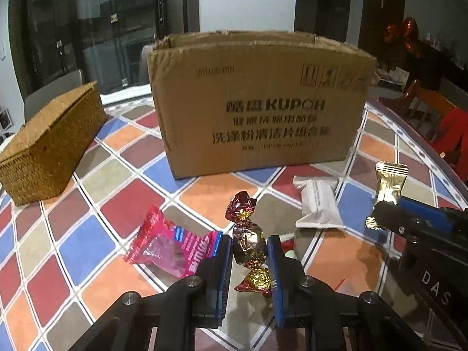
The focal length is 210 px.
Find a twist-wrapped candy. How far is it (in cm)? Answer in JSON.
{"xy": [248, 241], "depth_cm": 11.0}
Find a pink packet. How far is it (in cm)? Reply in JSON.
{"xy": [162, 243], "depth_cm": 15.2}
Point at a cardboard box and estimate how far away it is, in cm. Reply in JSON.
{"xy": [241, 100], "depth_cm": 18.5}
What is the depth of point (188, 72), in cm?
15.5
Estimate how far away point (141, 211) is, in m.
0.211
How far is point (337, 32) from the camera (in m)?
2.100
